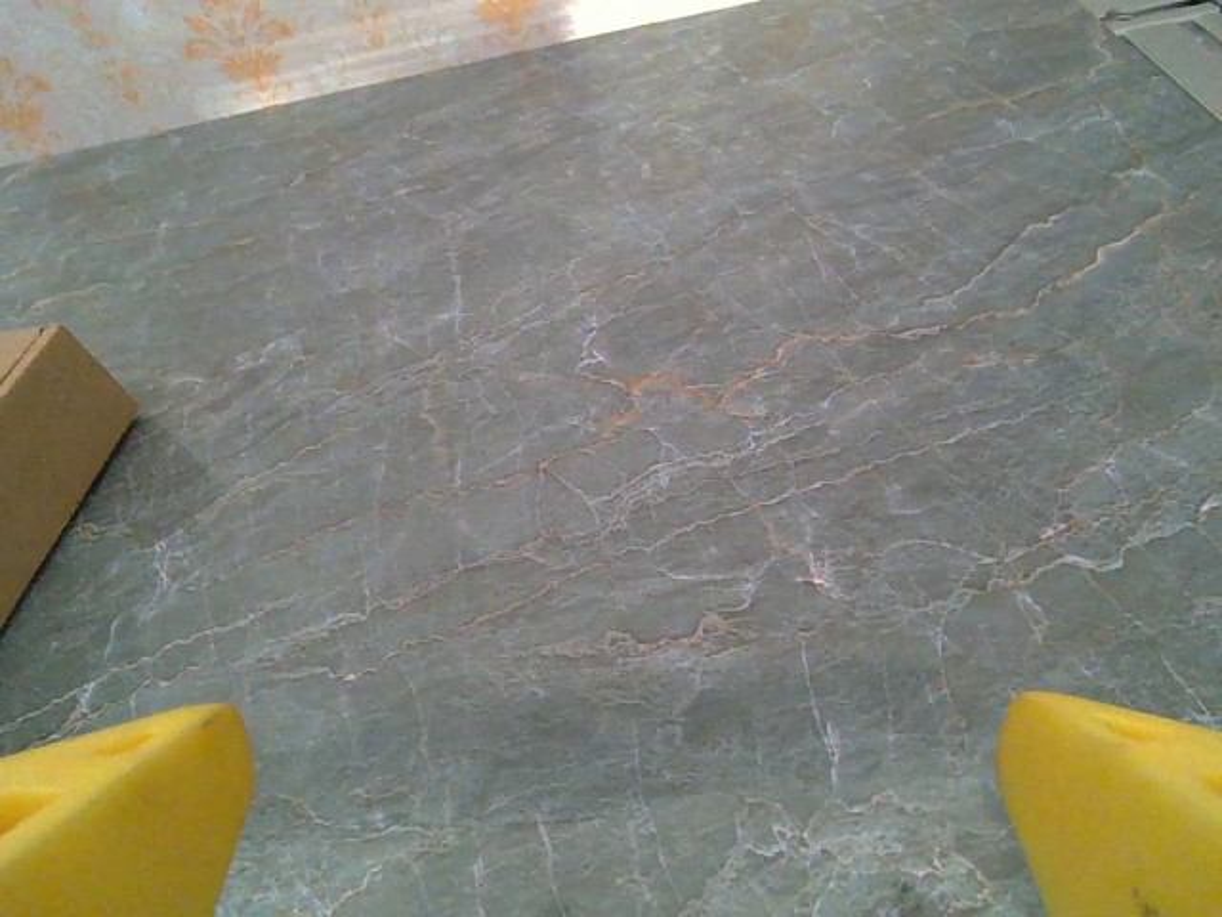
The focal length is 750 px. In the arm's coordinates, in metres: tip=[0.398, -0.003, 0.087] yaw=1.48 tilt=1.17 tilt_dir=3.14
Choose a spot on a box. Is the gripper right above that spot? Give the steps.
Box: at (65, 415)
Where the gripper would land: (690, 860)
Error right in the image ≈ -0.185 m
Error up in the image ≈ 0.125 m
Image right, in the arm's axes = (cos(yaw), sin(yaw)) = (cos(1.48), sin(1.48)) = (0.091, 0.996)
Image up, in the arm's axes = (-sin(yaw), cos(yaw)) = (-0.996, 0.091)
Move = error right * image right + error up * image up = -0.185 * (0.091, 0.996) + 0.125 * (-0.996, 0.091) = (-0.141, -0.173) m
Goal = tip + move = (0.398, -0.003) + (-0.141, -0.173) = (0.257, -0.176) m
Length of the move = sqrt((-0.141)^2 + (-0.173)^2) = 0.223 m
Lined up (within 0.02 m)? 0.223 >= 0.02, so no
